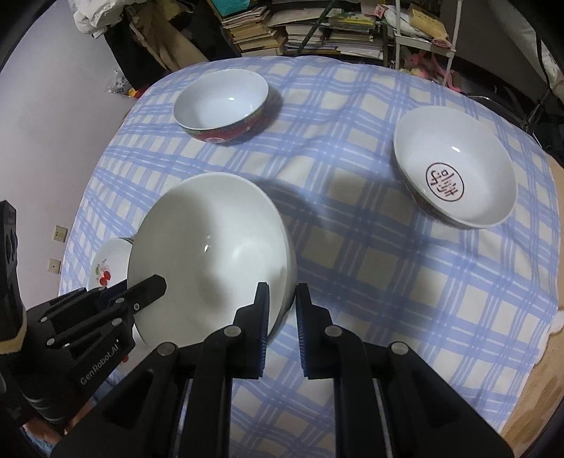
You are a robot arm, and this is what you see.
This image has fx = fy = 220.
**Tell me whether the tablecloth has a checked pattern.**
Yes, the tablecloth has a blue and white checked pattern.

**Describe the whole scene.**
Several white bowls sit on a table covered with a patterned cloth, and a black gripper is in the foreground by the nearest one. Stacks of papers or magazines and other household clutter are visible beyond the table.

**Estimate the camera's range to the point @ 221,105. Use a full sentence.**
From where the picture was taken, the point @ 221,105 is about 9.5 in away.

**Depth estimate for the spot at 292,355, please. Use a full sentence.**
The distance between the lens and the spot at 292,355 is 6.6 in.

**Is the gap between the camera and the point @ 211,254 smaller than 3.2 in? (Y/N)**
N

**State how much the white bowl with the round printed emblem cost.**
I can't tell what that bowl cost from the photo.

